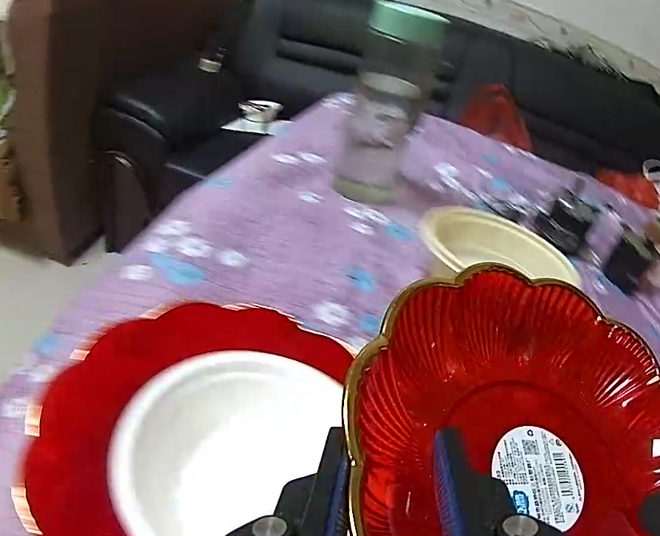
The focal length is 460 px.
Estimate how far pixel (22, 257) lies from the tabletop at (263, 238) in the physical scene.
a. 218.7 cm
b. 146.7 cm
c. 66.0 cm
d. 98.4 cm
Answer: b
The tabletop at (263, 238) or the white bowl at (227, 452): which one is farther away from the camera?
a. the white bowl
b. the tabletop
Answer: b
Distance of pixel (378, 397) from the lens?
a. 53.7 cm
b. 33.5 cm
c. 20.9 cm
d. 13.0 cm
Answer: d
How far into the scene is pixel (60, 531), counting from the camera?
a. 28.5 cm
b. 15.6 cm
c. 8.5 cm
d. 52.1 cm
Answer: b
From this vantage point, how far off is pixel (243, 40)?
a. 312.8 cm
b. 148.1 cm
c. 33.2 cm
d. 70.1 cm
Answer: b
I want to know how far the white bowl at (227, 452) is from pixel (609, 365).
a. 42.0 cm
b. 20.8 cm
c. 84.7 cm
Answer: b
